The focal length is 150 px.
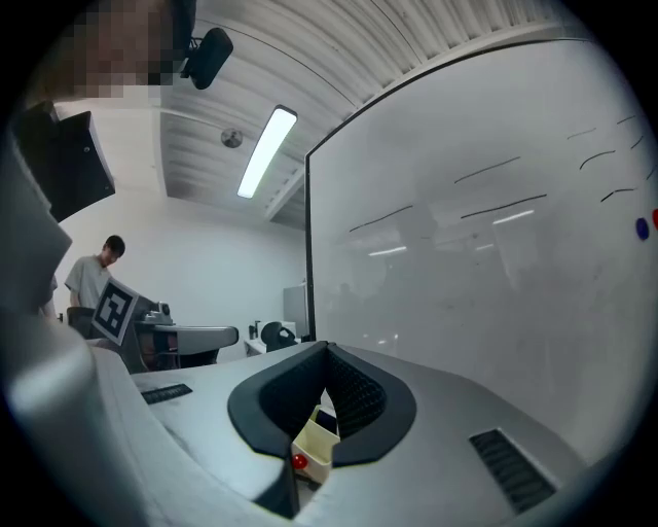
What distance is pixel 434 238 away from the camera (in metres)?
0.199

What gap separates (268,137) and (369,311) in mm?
1505

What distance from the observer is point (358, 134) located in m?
0.336

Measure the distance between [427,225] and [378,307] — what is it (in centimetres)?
14.8

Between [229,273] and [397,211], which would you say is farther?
[229,273]

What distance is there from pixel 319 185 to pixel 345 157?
10.5cm

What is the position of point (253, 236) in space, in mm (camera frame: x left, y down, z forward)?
(1309, -433, 2481)

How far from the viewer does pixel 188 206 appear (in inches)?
73.43

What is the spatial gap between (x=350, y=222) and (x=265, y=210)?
9.295 ft

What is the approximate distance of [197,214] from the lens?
1948 millimetres

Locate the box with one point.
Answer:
[319,440]

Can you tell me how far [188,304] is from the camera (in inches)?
65.50

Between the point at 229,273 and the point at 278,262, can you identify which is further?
the point at 278,262

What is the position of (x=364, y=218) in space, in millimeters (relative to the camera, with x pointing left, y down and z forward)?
(-66, -83, 290)

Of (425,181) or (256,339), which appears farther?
(256,339)

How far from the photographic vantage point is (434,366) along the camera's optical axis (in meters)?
0.166

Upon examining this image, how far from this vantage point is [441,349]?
0.166 m

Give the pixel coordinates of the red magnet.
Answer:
(299, 462)

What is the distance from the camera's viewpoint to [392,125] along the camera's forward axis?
0.268 meters
